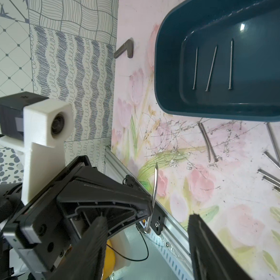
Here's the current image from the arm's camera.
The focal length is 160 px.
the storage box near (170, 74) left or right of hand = right
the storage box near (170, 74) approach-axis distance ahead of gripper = 28.7cm
